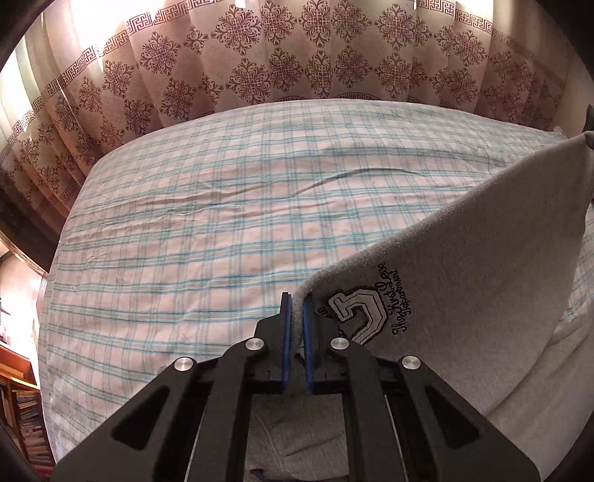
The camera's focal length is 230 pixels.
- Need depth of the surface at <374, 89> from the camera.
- 0.55 meters
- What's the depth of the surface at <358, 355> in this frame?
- 0.07 meters
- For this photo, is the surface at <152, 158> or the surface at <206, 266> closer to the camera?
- The surface at <206, 266>
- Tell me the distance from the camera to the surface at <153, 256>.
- 0.24 meters
